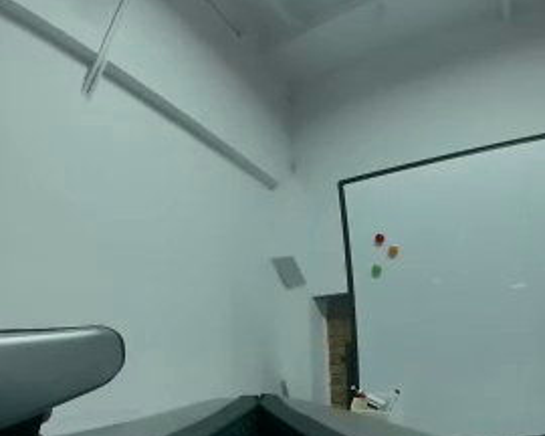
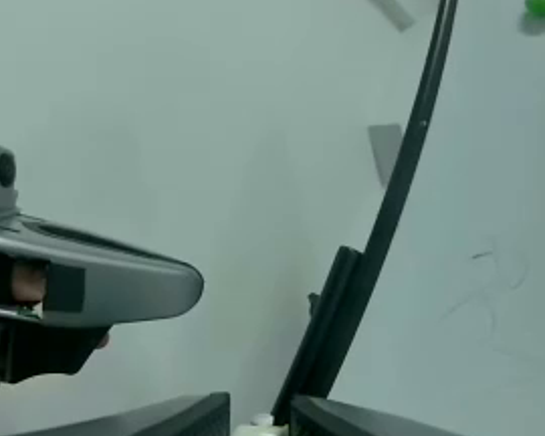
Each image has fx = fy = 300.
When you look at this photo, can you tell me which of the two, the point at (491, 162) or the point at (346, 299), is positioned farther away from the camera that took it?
My answer is the point at (346, 299).

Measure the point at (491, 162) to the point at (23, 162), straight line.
Best guess: 2.7 feet.

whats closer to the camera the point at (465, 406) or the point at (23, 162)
Closer: the point at (465, 406)

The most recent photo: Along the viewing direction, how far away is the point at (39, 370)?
About 0.4 feet from the camera.

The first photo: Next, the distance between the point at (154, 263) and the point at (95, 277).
Around 0.8 feet, point to point.

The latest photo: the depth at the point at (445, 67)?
0.7 feet or so.

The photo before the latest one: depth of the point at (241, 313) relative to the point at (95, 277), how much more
by 1.7 feet

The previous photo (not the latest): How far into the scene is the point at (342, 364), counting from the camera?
Looks like 5.4 feet.

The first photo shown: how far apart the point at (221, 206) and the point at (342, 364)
That's roughly 3.8 feet.

